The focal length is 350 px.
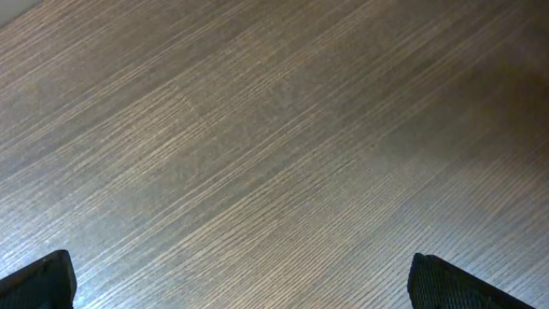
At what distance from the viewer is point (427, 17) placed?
314mm

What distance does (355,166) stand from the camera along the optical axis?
11.48 inches

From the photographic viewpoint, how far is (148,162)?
0.283 m

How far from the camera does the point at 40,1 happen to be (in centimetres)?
29.2

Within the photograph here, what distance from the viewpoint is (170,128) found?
0.287 m

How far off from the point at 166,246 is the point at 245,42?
183 millimetres

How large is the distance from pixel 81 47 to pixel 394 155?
0.284 m

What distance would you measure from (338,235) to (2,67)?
32.1cm

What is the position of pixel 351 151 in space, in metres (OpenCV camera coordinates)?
(0.063, -0.003, 0.293)

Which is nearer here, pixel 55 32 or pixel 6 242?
pixel 6 242

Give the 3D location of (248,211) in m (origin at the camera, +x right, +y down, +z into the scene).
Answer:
(-0.022, 0.046, 0.282)

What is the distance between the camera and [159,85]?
292 mm

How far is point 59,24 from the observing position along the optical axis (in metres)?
0.293

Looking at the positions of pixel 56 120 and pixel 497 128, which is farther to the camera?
pixel 497 128

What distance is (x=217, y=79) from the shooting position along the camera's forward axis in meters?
0.295

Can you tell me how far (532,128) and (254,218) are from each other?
243mm

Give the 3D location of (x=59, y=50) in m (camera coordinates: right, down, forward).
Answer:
(-0.189, -0.092, 0.290)

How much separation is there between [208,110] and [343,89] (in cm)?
11.6

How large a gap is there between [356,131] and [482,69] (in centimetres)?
12.5

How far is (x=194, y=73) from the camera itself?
0.295m

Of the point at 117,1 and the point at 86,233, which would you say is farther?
the point at 117,1
